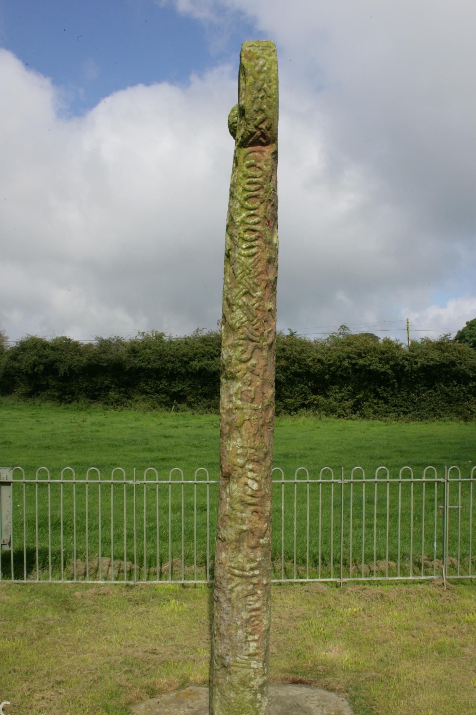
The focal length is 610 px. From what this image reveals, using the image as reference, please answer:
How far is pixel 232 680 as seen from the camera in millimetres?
3792

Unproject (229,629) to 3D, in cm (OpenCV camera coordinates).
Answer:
(-5, 169, 380)

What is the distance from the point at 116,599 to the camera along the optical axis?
675cm

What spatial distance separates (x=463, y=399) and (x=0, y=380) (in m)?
21.0

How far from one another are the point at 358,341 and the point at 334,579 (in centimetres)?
1927

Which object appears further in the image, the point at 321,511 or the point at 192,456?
the point at 192,456

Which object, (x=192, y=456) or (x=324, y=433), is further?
(x=324, y=433)

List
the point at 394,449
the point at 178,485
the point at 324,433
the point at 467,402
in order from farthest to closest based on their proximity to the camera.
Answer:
the point at 467,402, the point at 324,433, the point at 394,449, the point at 178,485

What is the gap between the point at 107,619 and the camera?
6241 millimetres

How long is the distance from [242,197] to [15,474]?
989 centimetres

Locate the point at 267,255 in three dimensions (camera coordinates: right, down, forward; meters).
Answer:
(0.19, -0.63, 3.81)

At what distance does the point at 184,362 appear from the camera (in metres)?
26.2

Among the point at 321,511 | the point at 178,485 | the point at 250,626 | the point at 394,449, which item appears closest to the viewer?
the point at 250,626

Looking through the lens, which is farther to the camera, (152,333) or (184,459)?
(152,333)

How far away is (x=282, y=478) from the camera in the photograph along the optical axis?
286 inches

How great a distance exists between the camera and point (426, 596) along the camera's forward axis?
685 cm

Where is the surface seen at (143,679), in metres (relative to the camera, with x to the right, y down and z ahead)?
(-0.77, 2.61, 4.98)

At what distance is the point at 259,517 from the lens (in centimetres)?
379

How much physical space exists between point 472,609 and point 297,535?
2.84m

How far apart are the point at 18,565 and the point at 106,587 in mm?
1614

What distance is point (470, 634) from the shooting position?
229 inches

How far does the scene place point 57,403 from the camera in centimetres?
2749

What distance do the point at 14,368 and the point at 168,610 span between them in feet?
78.8
